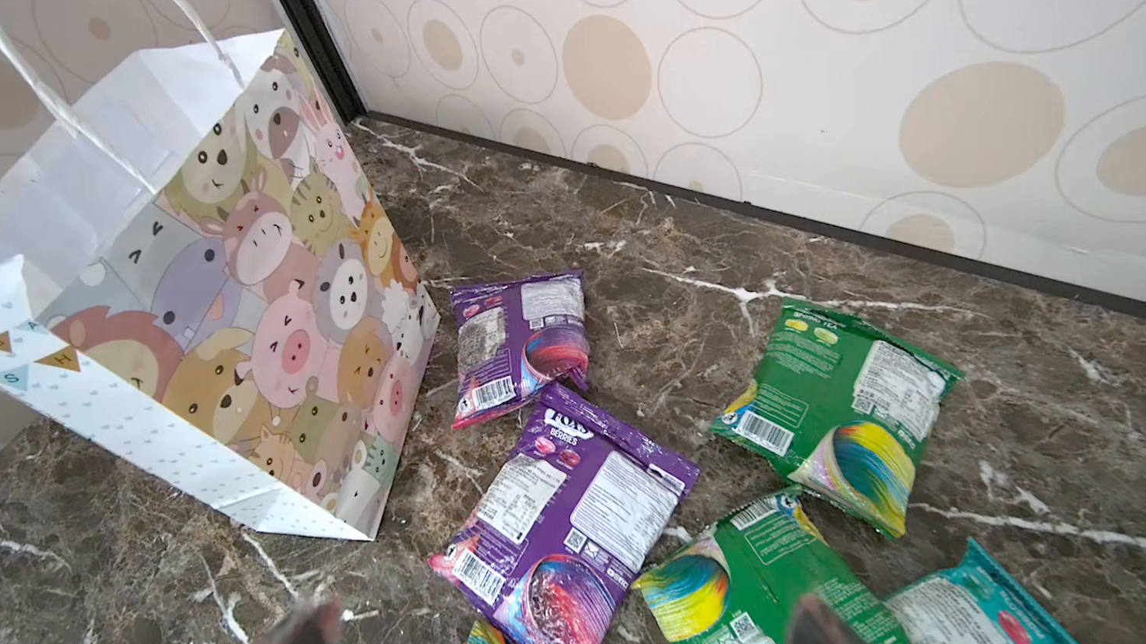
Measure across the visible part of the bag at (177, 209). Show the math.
Real size ≈ 22.8 cm
Endpoints: (59, 421), (277, 31)
Size in the image = √((277 - 59)² + (421 - 31)²) = 447 px
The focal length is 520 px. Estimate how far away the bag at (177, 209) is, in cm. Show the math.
Depth = focal length × real size / size in the image = 520 × 22.8 / 447 = 26.5 cm
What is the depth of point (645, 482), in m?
0.377
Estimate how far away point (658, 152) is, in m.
0.591
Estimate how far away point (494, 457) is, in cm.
43.4
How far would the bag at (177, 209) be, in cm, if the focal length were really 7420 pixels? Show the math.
Depth = focal length × real size / size in the image = 7420 × 22.8 / 447 = 378.5 cm
